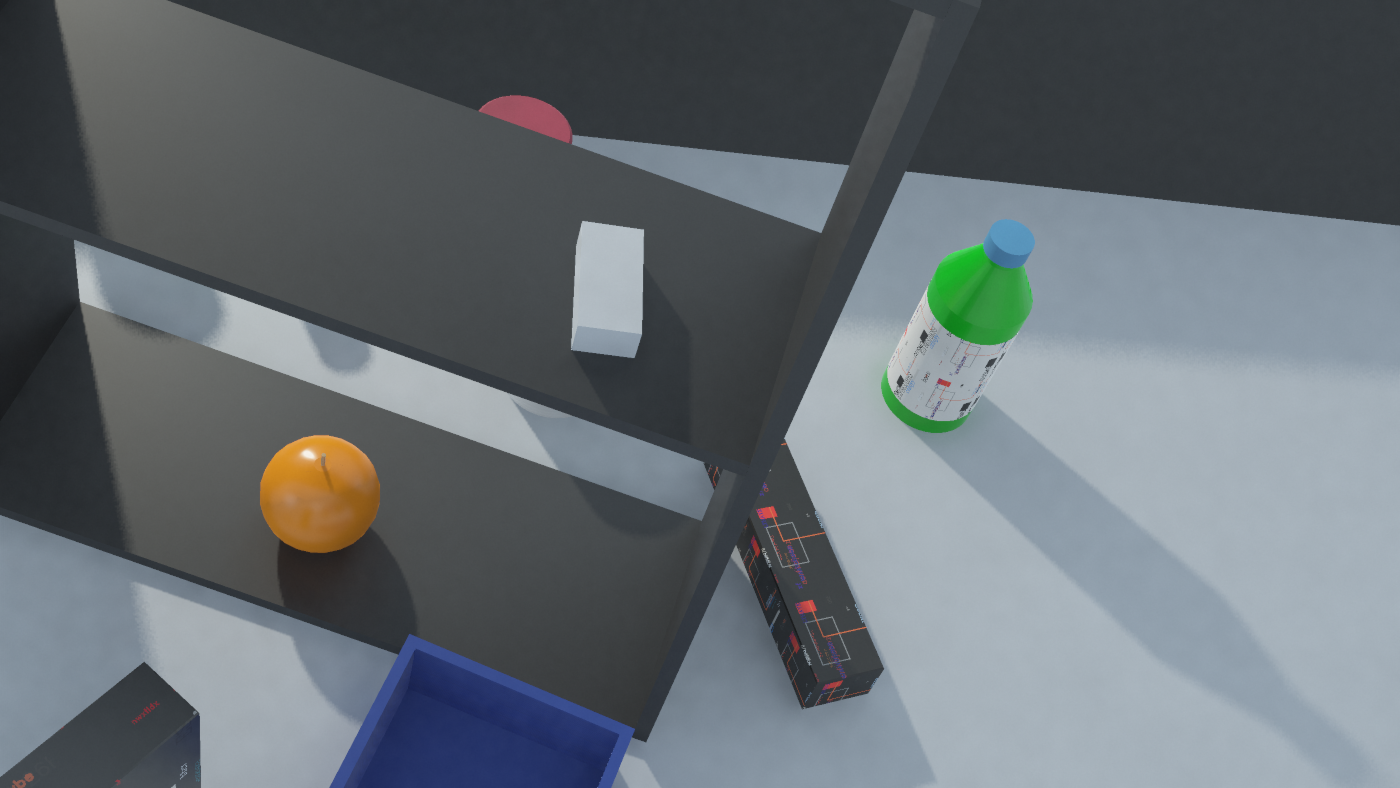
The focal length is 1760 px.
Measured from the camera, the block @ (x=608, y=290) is 834 millimetres away.
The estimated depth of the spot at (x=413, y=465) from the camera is 1116 millimetres.
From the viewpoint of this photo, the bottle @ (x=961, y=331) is 1149 millimetres away.
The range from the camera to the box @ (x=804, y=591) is 1094 millimetres.
